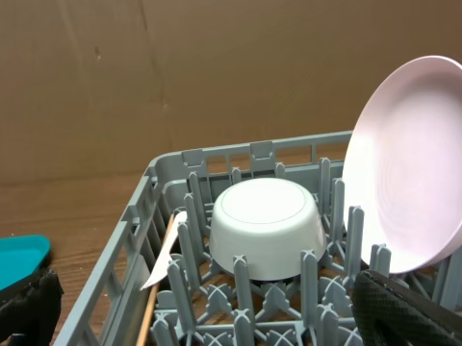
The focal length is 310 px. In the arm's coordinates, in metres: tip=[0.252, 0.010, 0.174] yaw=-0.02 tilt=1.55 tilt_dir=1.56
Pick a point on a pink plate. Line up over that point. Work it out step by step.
Pink plate: at (422, 164)
Where the gripper would land: below the picture
Offset right in the picture ≈ 0.175 m
Offset up in the picture ≈ 0.172 m
Picture right, in the arm's axes = (cos(yaw), sin(yaw)) = (cos(-0.02), sin(-0.02)) = (1.000, -0.020)
Picture up, in the arm's axes = (-sin(yaw), cos(yaw)) = (0.020, 1.000)
Move = offset right × picture right + offset up × picture up = 0.175 × (1.000, -0.020) + 0.172 × (0.020, 1.000) = (0.178, 0.168) m
Target = tip + move = (0.252, 0.010) + (0.178, 0.168) = (0.430, 0.178) m
Distance to move = √(0.178² + 0.168²) = 0.245 m
Lined up before the move (within 0.02 m)? 0.245 ≥ 0.02, so no
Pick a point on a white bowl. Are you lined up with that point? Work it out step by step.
White bowl: at (265, 219)
Where the gripper would land: below the picture
Offset right in the picture ≈ 0.037 m
Offset up in the picture ≈ 0.159 m
Picture right, in the arm's axes = (cos(yaw), sin(yaw)) = (cos(-0.02), sin(-0.02)) = (1.000, -0.020)
Picture up, in the arm's axes = (-sin(yaw), cos(yaw)) = (0.020, 1.000)
Move = offset right × picture right + offset up × picture up = 0.037 × (1.000, -0.020) + 0.159 × (0.020, 1.000) = (0.040, 0.158) m
Target = tip + move = (0.252, 0.010) + (0.040, 0.158) = (0.292, 0.168) m
Distance to move = √(0.040² + 0.158²) = 0.163 m
Lined up (within 0.02 m)? 0.163 ≥ 0.02, so no
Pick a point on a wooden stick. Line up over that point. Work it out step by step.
Wooden stick: at (152, 297)
Where the gripper would land: below the picture
Offset right in the picture ≈ -0.077 m
Offset up in the picture ≈ 0.146 m
Picture right, in the arm's axes = (cos(yaw), sin(yaw)) = (cos(-0.02), sin(-0.02)) = (1.000, -0.020)
Picture up, in the arm's axes = (-sin(yaw), cos(yaw)) = (0.020, 1.000)
Move = offset right × picture right + offset up × picture up = -0.077 × (1.000, -0.020) + 0.146 × (0.020, 1.000) = (-0.074, 0.148) m
Target = tip + move = (0.252, 0.010) + (-0.074, 0.148) = (0.178, 0.158) m
Distance to move = √((-0.074)² + 0.148²) = 0.165 m
Lined up before the move (within 0.02 m)? 0.165 ≥ 0.02, so no
